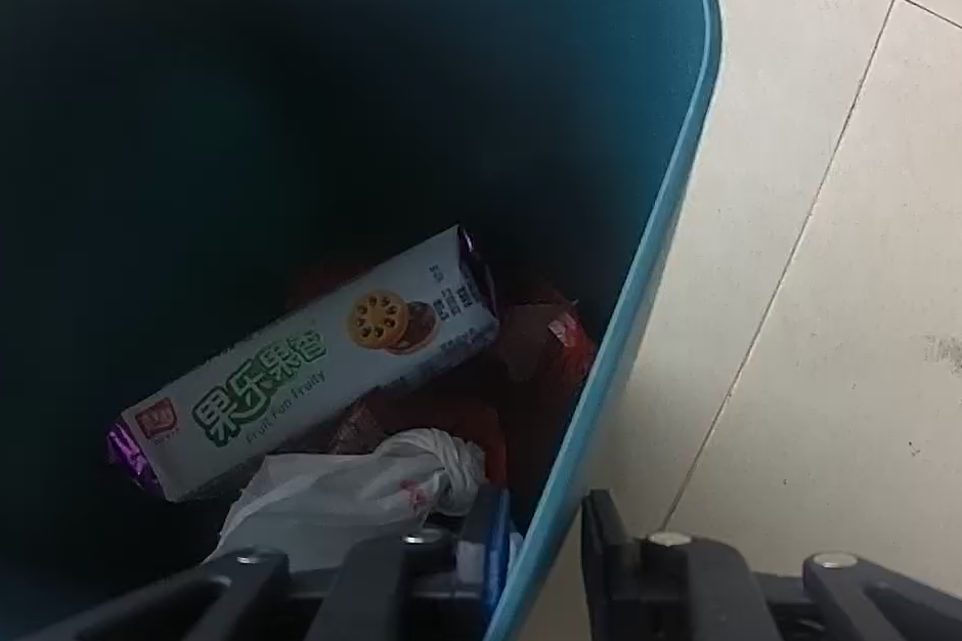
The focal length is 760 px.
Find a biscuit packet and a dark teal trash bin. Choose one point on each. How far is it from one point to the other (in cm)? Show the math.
Biscuit packet: at (319, 360), depth ≈ 30.6 cm
Dark teal trash bin: at (51, 138), depth ≈ 20.7 cm
Gap across the image ≈ 10.3 cm
Depth gap = 30.6 - 20.7 = 9.9 cm
Straight-line distance = sqrt(gap across the image^2 + depth gap^2) = sqrt(10.3^2 + 9.9^2) = 14.3 cm
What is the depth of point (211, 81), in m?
0.255
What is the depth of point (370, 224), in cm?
34.3
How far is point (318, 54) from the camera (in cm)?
23.4
